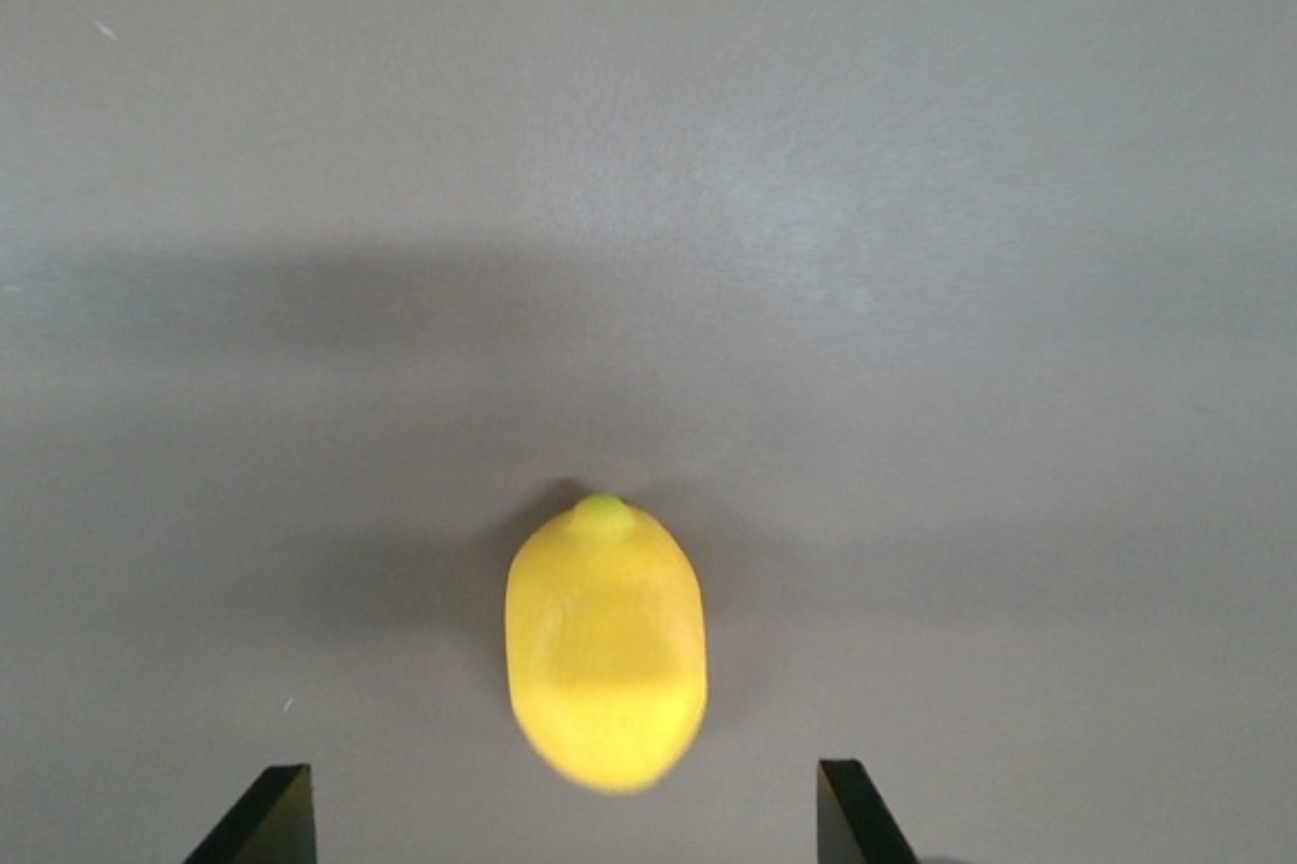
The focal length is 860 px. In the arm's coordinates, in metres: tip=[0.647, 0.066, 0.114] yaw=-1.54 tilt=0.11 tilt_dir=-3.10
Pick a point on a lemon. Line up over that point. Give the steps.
Lemon: at (604, 617)
Where the gripper would land: (578, 632)
Gap right in the image: about 0.007 m
Gap up in the image: about 0.004 m
Image right, in the arm's axes = (cos(yaw), sin(yaw)) = (cos(-1.54), sin(-1.54)) = (0.031, -1.000)
Image up, in the arm's axes = (-sin(yaw), cos(yaw)) = (1.000, 0.031)
Move = gap right * image right + gap up * image up = 0.007 * (0.031, -1.000) + 0.004 * (1.000, 0.031) = (0.004, -0.007) m
New position = tip + move = (0.647, 0.066) + (0.004, -0.007) = (0.651, 0.059) m
Length of the move = sqrt(0.004^2 + (-0.007)^2) = 0.008 m
Lined up already (within 0.02 m)? 0.008 < 0.02, so yes
